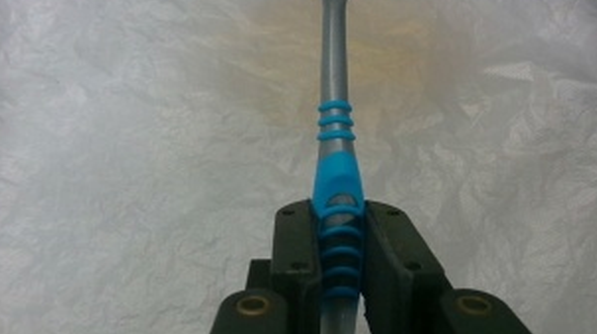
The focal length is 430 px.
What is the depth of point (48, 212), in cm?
16.6
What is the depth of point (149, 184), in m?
0.171
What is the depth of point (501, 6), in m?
0.203
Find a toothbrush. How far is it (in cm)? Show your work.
Location: (339, 192)
Edges: (315, 207), (362, 207)
Size in the image = 362 − 315 = 47 px
Real size ≈ 1.2 cm
Depth = focal length × real size / size in the image = 430 × 1.2 / 47 = 11.0 cm
